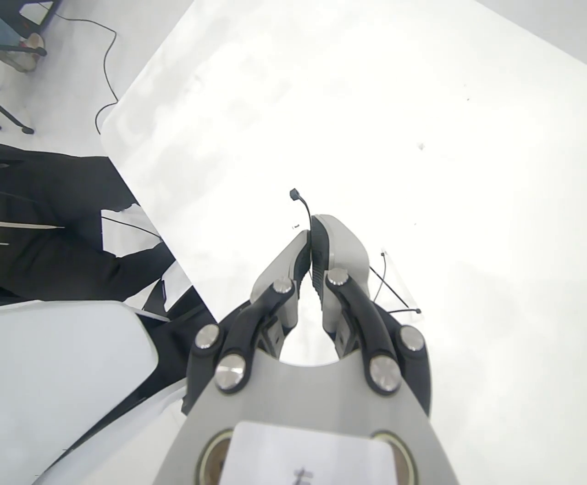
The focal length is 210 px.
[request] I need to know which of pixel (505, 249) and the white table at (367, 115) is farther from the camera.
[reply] white table at (367, 115)
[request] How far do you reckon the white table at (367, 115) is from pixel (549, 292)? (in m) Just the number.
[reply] 0.315
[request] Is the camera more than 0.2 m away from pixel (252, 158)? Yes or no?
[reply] Yes.
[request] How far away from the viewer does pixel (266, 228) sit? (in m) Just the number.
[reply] 0.331
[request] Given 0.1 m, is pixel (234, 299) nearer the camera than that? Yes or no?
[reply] No.
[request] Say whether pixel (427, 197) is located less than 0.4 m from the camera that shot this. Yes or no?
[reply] Yes.
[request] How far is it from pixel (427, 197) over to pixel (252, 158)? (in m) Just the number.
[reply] 0.277
